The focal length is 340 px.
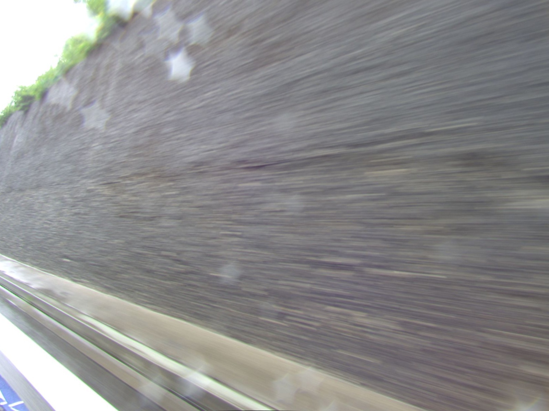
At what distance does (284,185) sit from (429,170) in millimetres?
1377

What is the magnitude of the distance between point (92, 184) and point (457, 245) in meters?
6.61

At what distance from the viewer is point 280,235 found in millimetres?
3393

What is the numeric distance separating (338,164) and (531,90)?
4.77ft

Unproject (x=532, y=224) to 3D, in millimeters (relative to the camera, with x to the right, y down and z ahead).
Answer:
(1569, 110, 2157)

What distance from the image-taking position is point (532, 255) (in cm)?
215

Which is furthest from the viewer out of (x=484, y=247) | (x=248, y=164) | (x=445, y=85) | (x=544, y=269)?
(x=248, y=164)

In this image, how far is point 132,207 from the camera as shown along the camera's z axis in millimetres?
5377

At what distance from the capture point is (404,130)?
2.87 m

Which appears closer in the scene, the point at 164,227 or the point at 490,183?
the point at 490,183

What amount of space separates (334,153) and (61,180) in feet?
24.7

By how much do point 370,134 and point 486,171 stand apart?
94 centimetres

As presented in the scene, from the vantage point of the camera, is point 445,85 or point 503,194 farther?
point 445,85

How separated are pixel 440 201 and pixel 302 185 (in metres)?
1.25

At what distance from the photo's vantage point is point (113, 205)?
5.87 metres

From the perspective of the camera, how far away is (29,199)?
9824mm

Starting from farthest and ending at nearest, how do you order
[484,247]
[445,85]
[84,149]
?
[84,149] > [445,85] > [484,247]

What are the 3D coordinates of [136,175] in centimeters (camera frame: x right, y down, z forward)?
(-236, -50, 574)

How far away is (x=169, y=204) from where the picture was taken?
4848mm

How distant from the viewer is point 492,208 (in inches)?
92.2

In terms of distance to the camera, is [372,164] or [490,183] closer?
[490,183]

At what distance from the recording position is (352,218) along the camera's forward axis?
2975 millimetres

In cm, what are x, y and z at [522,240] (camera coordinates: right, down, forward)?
(156, 21, 222)
